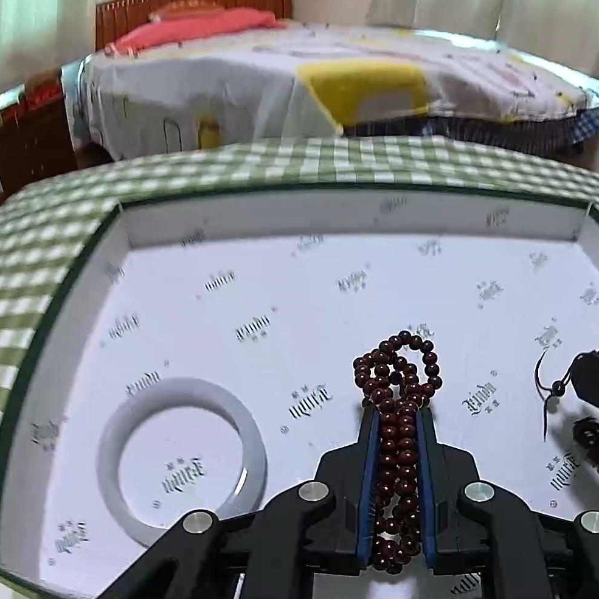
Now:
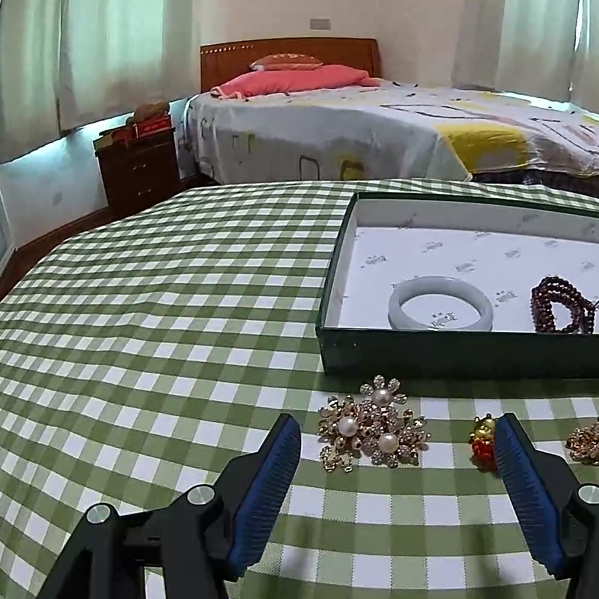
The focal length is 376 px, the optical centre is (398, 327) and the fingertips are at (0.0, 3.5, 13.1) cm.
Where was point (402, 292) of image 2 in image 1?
[122, 418]
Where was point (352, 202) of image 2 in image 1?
[107, 221]
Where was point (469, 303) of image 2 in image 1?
[233, 427]
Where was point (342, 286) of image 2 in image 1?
[59, 399]
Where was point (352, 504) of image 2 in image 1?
out of view
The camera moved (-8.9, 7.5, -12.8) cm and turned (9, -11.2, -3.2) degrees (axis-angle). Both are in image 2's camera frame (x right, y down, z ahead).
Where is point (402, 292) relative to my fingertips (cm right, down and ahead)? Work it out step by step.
Match in image 1: (122, 418)
Lens distortion: too large to triangulate
Depth ≈ 25.7 cm
Right of the camera = (x - centre x) · depth / focal length = (402 - 398) · 25.7 / 376 = 0.3 cm
Down from the camera = (y - centre y) · depth / focal length = (292 - 327) · 25.7 / 376 = -2.4 cm
From the fingertips = (right, down, depth) - fingertips = (0.3, -2.4, 25.7) - (0.0, 3.5, 13.1) = (0.3, -5.9, 12.6) cm
Would closing now pinch that exact spot? no
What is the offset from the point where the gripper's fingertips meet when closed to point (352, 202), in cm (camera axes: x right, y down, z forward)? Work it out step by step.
Match in image 1: (107, 221)
Lens distortion: too large to triangulate
Depth ≈ 33.2 cm
Right of the camera ≈ -4.2 cm
Down from the camera ≈ -11.5 cm
From the fingertips = (right, down, depth) - fingertips = (-4.2, -11.5, 33.2) - (0.0, 3.5, 13.1) = (-4.2, -15.0, 20.1) cm
Would closing now pinch that exact spot? no
